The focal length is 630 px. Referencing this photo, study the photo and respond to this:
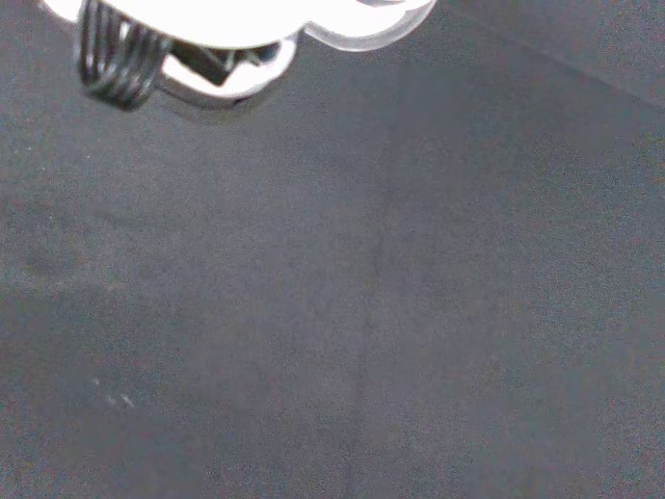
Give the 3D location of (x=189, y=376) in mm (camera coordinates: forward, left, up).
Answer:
(273, 63, -54)

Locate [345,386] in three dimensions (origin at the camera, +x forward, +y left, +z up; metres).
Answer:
(0.298, -0.005, -0.064)

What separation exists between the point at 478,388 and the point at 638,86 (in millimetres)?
341

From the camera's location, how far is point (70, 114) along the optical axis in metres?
0.318

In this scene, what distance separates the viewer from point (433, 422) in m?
0.305

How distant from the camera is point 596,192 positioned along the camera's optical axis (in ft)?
1.462

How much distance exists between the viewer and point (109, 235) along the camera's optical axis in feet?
0.961

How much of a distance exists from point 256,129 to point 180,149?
0.156 ft

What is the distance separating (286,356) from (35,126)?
0.163 metres

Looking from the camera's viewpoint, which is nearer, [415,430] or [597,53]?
[415,430]

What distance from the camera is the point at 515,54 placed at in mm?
498

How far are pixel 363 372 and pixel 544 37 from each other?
1.172ft

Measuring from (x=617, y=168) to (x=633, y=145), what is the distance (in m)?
0.040

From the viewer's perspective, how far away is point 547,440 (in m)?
0.324

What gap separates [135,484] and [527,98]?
0.375 metres

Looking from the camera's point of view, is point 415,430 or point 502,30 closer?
point 415,430

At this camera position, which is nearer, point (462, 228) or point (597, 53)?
point (462, 228)

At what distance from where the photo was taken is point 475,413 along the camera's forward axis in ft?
1.039

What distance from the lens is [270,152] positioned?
1.162 ft

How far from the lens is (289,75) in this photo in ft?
1.284

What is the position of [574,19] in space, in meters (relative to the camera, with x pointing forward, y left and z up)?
(0.519, -0.193, 0.187)
